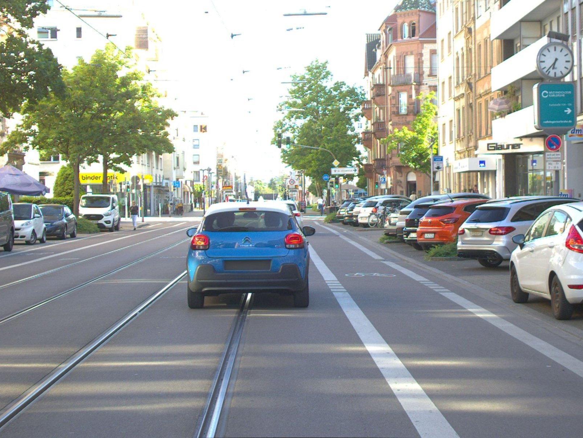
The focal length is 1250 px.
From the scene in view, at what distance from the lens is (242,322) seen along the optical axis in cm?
1508

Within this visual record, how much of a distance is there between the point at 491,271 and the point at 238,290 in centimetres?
959

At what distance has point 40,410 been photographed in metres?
9.07

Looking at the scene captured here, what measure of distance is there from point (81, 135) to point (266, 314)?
48.4m

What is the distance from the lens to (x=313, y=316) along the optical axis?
15.9 m

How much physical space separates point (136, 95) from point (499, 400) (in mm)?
52922

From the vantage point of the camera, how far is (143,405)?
29.9ft

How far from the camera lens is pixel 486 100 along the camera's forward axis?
249ft

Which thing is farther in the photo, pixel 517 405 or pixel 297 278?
pixel 297 278

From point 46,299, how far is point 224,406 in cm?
984

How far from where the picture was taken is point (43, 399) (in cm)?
938

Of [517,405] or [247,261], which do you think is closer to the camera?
[517,405]

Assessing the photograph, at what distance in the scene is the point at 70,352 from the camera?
40.4 ft

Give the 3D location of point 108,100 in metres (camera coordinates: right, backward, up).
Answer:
(-10.32, -70.57, 6.63)

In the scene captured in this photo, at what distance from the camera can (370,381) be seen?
1034cm

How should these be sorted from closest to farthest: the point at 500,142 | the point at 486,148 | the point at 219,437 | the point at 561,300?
the point at 219,437 → the point at 561,300 → the point at 500,142 → the point at 486,148

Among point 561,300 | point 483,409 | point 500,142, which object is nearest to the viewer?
point 483,409

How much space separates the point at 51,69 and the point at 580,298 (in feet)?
68.9

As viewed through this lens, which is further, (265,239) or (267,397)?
(265,239)

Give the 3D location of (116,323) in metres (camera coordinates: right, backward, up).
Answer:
(-2.13, -15.20, -1.26)

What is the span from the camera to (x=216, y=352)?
40.0ft

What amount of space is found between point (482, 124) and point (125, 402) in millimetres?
71087

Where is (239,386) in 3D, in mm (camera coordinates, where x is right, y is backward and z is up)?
(-415, -10062, -1336)
